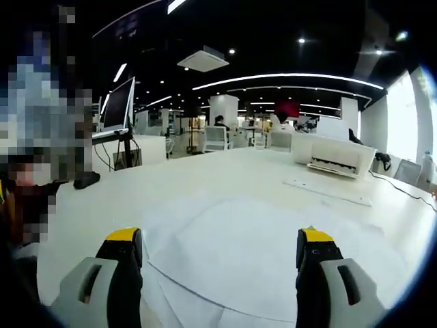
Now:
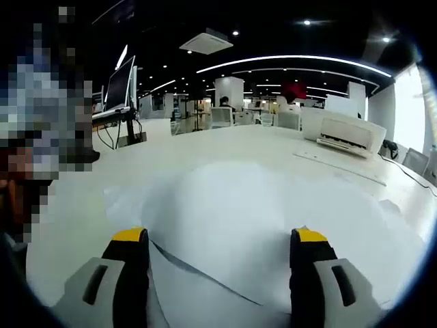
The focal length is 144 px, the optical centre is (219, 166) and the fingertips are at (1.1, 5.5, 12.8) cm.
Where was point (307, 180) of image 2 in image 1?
[293, 210]
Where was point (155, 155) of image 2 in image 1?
[151, 180]
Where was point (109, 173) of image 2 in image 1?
[109, 197]
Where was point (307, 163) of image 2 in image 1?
[296, 192]
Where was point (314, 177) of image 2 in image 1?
[300, 207]
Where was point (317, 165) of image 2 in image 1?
[305, 193]
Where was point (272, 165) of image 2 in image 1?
[262, 196]
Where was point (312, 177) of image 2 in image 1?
[298, 207]
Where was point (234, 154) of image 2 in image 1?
[228, 184]
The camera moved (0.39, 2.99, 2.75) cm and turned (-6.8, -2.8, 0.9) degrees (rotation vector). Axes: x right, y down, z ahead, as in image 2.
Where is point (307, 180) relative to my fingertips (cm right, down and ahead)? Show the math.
Same point in image 1: (293, 210)
Lens distortion: too large to triangulate
Depth by eye ≈ 20.6 cm
Right of the camera ≈ 14.7 cm
Down from the camera ≈ 2.3 cm
Offset = (right, down, depth) − fingertips = (14.7, 2.3, 20.6) − (1.1, 5.5, 12.8) = (13.6, -3.2, 7.8) cm
Between the fingers? no
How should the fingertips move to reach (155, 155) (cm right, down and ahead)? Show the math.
Same point in image 1: (151, 180)
Lens distortion: too large to triangulate
Depth by eye ≈ 32.3 cm
Right of the camera ≈ -15.4 cm
Down from the camera ≈ -2.6 cm
Offset = (right, down, depth) − fingertips = (-15.4, -2.6, 32.3) − (1.1, 5.5, 12.8) = (-16.5, -8.1, 19.5) cm
Between the fingers? no
